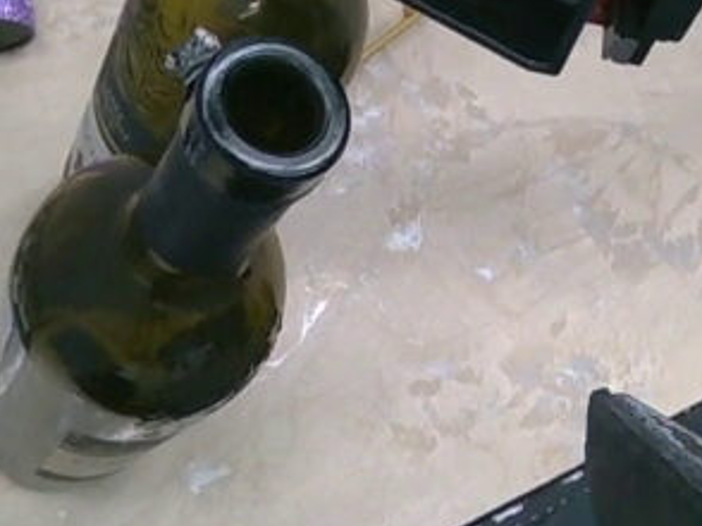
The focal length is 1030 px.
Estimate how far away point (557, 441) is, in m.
0.522
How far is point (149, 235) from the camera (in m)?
0.222
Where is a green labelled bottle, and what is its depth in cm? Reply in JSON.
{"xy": [137, 328], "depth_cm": 25.1}
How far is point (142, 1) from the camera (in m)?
0.311
